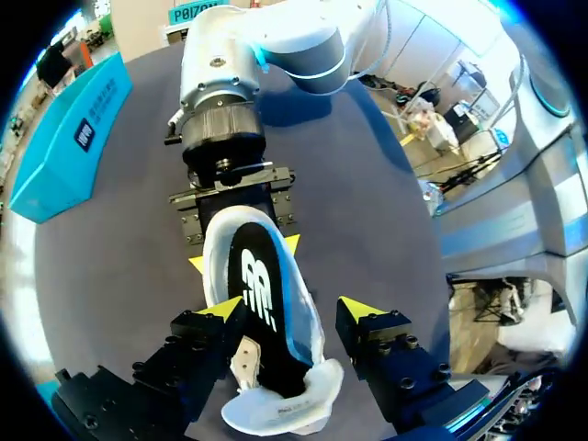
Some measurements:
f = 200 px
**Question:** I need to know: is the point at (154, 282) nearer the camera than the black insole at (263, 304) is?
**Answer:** no

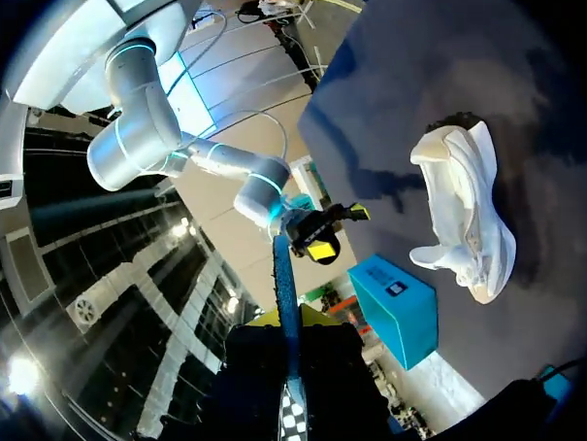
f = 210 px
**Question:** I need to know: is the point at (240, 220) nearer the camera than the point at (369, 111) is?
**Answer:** no

